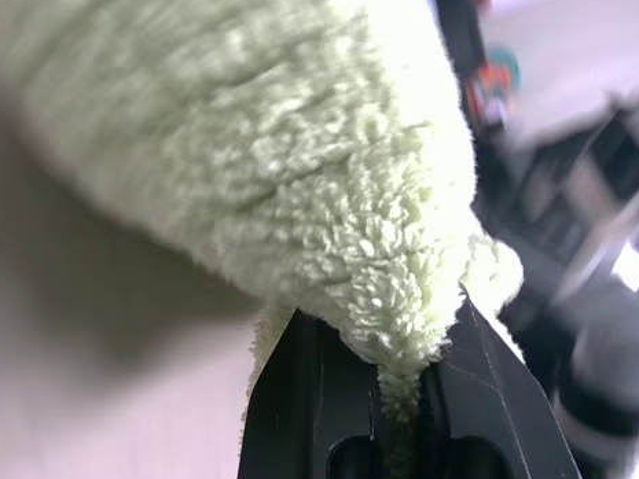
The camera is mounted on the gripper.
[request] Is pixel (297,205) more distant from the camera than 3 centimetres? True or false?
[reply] True.
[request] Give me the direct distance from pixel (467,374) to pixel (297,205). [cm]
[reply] Estimated: 2.8 centimetres.
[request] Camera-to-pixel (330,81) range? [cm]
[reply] 6.0 centimetres.
